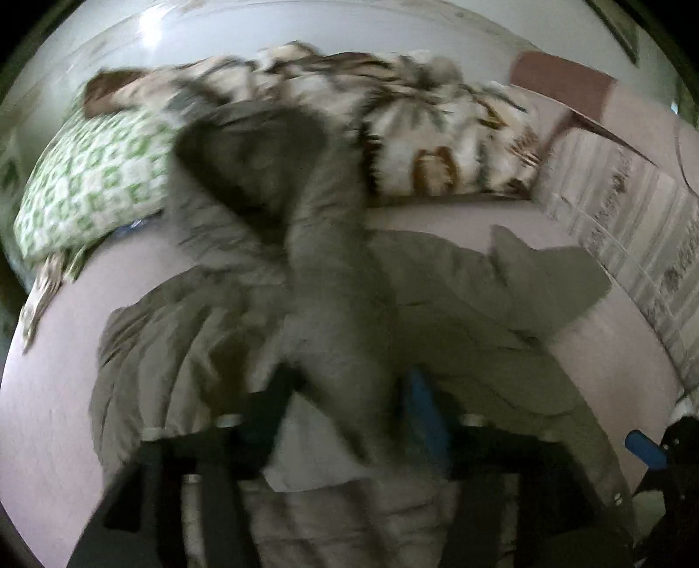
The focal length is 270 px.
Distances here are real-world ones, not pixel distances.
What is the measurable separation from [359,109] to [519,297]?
0.41 m

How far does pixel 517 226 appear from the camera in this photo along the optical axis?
510 millimetres

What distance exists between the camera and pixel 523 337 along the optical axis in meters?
0.27

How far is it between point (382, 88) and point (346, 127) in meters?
0.14

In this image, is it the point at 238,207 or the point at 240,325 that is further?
the point at 238,207

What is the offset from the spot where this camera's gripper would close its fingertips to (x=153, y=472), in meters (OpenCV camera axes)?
(-0.052, 0.011, -0.085)

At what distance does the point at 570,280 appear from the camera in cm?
38.6

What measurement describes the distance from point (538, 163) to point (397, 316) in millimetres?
647

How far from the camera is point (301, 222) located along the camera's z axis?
32.2 cm

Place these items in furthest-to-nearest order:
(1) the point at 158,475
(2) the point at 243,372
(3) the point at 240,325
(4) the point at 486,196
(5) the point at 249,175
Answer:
(4) the point at 486,196 → (5) the point at 249,175 → (3) the point at 240,325 → (2) the point at 243,372 → (1) the point at 158,475

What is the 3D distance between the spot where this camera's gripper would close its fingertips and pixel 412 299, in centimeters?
18.5

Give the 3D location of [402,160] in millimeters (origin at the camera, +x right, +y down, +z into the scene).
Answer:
(104, -268, 457)

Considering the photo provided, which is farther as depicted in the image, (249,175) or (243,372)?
(249,175)

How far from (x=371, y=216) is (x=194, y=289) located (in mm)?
329

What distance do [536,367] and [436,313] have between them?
136 millimetres

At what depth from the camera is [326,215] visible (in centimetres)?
32.3

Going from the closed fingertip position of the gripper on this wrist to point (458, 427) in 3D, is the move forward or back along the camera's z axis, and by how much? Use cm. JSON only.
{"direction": "back", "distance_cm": 5.9}

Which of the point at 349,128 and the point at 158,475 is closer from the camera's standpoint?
the point at 158,475

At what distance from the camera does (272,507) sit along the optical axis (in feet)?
0.48

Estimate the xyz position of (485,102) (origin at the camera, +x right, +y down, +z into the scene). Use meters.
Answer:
(0.372, -0.540, 0.507)

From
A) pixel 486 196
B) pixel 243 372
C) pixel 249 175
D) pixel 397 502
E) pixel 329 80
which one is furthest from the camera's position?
pixel 486 196

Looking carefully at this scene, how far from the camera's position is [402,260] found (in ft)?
1.10

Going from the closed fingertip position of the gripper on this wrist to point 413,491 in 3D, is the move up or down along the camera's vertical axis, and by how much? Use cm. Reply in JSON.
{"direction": "down", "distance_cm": 11.1}

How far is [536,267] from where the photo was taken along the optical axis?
0.28m

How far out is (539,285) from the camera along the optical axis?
0.26m

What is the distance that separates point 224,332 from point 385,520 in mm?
220

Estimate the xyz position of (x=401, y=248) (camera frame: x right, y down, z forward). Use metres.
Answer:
(0.071, -0.069, 0.349)
